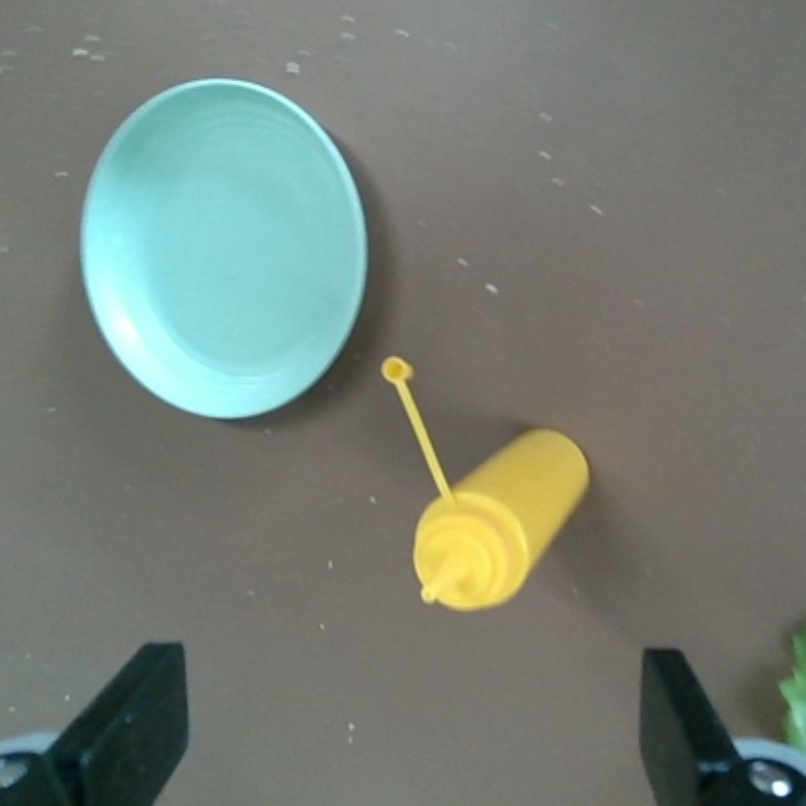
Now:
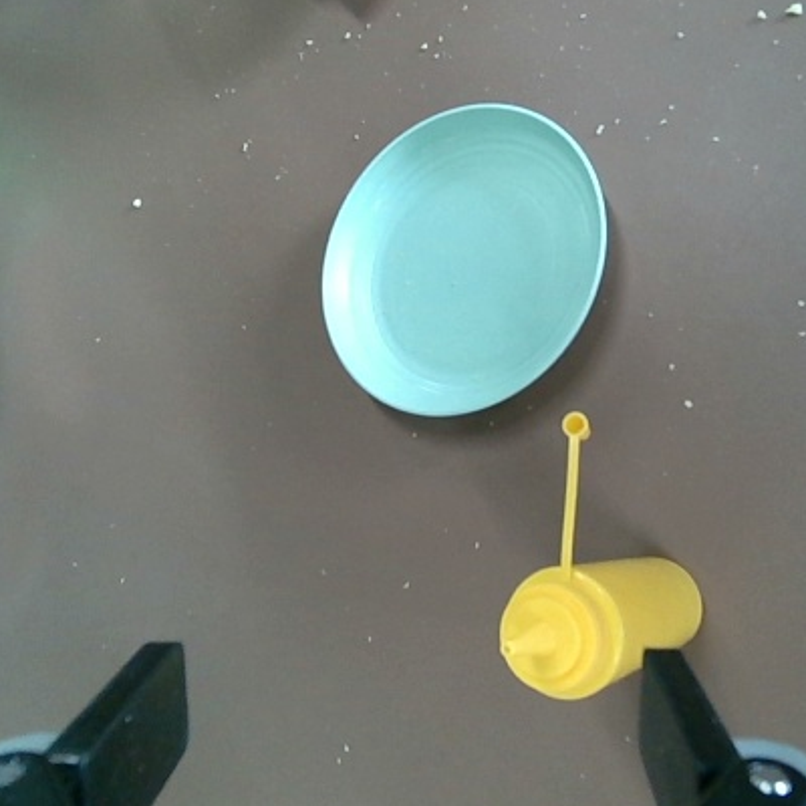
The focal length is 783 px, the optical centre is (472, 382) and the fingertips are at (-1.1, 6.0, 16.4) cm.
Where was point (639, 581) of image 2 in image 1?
[518, 468]
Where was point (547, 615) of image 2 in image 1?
[450, 546]
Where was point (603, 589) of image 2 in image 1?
[488, 497]
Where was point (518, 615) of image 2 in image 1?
[427, 558]
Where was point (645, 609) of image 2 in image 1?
[534, 489]
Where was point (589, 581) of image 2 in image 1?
[473, 496]
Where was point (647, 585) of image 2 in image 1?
[527, 467]
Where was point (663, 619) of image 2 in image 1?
[555, 488]
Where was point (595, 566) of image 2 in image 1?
[475, 475]
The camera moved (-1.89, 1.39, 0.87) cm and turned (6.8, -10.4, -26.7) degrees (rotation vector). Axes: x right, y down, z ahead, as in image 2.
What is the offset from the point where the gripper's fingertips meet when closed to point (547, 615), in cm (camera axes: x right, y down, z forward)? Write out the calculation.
In image 1: (450, 546)
Lens distortion: small
Corrected for the turn = (450, 546) rotated by (-6.8, 10.4, 26.7) degrees = (493, 648)
Parallax in x = 493 − 547 = -54 px
Pixels from centre = 493 − 472 = 21 px
Depth = (focal length × move right − pixels from centre × move ahead) ÷ parallax = (783 × (-1.89) − 21 × 0.87) ÷ (-54) = (-1479.87 − 18.27) ÷ (-54) = -1498.14 ÷ (-54) = 27.7 cm
Right of the camera = (x − centre x) × depth ÷ focal length = (547 − 472) × 27.7 ÷ 783 = 2.7 cm
Down from the camera = (y − centre y) × depth ÷ focal length = (615 − 382) × 27.7 ÷ 783 = 8.2 cm
From the fingertips = (right, down, depth) − fingertips = (2.7, 8.2, 27.7) − (-1.1, 6.0, 16.4) = (3.8, 2.2, 11.3) cm
Between the fingers? no
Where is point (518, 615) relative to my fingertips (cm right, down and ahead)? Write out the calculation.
In image 1: (427, 558)
Lens distortion: small
Corrected for the turn = (427, 558) rotated by (-6.8, 10.4, 26.7) degrees = (467, 647)
Parallax in x = 467 − 518 = -51 px
Pixels from centre = 467 − 472 = -5 px
Depth = (focal length × move right − pixels from centre × move ahead) ÷ parallax = (783 × (-1.89) − (-5) × 0.87) ÷ (-51) = (-1479.87 − (-4.35)) ÷ (-51) = -1475.52 ÷ (-51) = 28.9 cm
Right of the camera = (x − centre x) × depth ÷ focal length = (518 − 472) × 28.9 ÷ 783 = 1.7 cm
Down from the camera = (y − centre y) × depth ÷ focal length = (615 − 382) × 28.9 ÷ 783 = 8.6 cm
From the fingertips = (right, down, depth) − fingertips = (1.7, 8.6, 28.9) − (-1.1, 6.0, 16.4) = (2.8, 2.6, 12.5) cm
Between the fingers? no
